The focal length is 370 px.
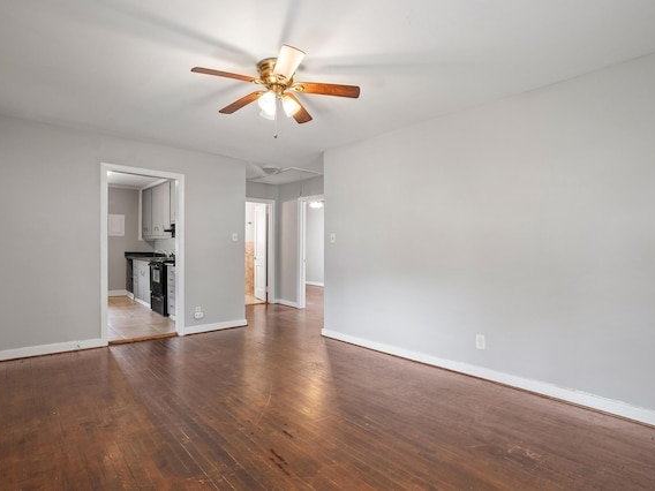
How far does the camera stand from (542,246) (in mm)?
3114

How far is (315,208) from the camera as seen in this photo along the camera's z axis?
1128 centimetres

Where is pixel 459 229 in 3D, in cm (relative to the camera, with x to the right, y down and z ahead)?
(127, -15, 363)

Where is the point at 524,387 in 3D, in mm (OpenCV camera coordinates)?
(1646, 1194, 3173)

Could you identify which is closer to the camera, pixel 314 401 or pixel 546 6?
pixel 546 6

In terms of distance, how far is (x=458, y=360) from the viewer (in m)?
3.61

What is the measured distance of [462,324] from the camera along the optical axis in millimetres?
3586

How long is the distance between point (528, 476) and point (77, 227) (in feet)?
15.2

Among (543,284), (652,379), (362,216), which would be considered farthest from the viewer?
(362,216)

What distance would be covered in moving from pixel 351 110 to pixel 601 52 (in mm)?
1904

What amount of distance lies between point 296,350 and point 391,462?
2.29m

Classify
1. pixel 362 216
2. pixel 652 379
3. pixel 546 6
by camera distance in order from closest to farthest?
1. pixel 546 6
2. pixel 652 379
3. pixel 362 216

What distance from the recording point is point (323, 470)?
1992 millimetres

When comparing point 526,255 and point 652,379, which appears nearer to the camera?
point 652,379

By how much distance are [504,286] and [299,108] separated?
231cm

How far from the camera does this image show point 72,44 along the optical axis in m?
2.41

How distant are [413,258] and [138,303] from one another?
5.80 m

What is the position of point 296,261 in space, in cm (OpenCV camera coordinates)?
(-60, 30, 724)

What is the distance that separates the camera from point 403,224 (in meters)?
4.10

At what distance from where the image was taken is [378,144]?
14.3 ft

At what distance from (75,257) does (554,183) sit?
4807mm

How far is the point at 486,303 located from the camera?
344cm

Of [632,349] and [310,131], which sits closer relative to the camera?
[632,349]
